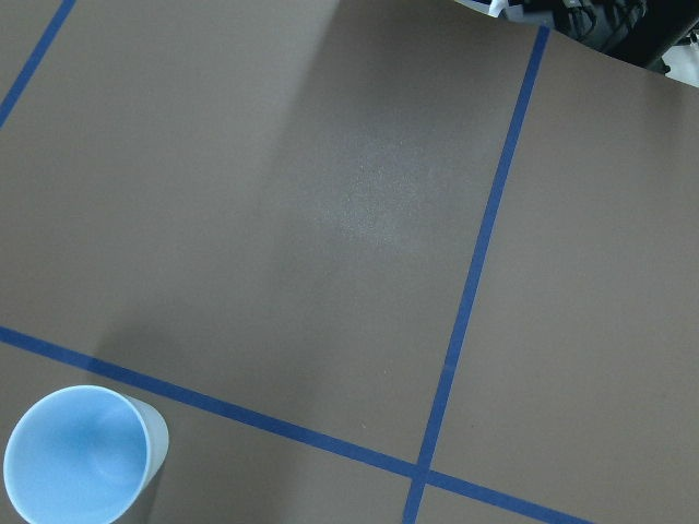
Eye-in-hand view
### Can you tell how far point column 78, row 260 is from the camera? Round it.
38 cm

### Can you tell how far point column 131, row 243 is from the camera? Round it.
38 cm

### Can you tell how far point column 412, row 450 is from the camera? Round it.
37 cm

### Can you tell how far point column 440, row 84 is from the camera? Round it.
44 cm

